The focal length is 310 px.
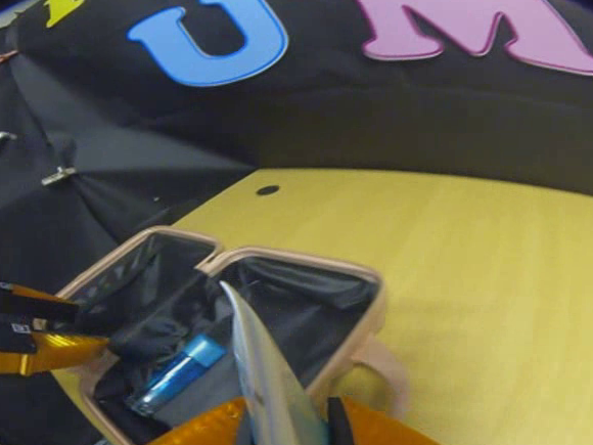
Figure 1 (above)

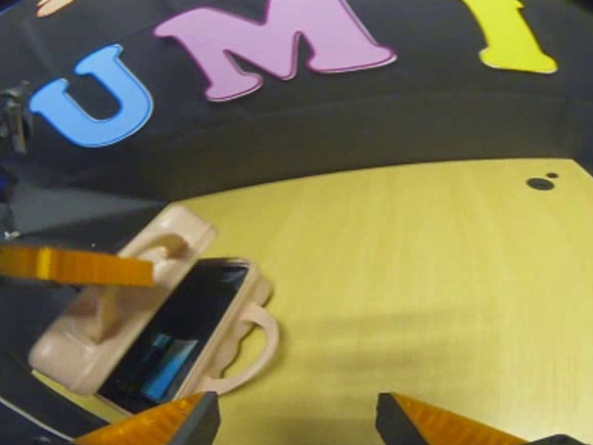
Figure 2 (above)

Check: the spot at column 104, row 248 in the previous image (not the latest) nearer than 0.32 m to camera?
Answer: no
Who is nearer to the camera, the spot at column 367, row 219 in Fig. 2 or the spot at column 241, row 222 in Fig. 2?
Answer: spot at column 367, row 219 in Fig. 2
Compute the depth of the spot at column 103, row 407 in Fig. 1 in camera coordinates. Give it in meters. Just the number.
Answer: 0.21
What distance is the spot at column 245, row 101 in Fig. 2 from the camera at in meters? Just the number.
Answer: 0.61
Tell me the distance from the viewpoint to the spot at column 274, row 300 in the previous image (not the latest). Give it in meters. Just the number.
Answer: 0.37
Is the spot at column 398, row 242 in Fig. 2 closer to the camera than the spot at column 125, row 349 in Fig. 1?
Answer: no
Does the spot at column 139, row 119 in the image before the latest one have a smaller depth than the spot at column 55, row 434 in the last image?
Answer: no
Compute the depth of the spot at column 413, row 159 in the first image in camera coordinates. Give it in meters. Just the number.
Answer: 0.59
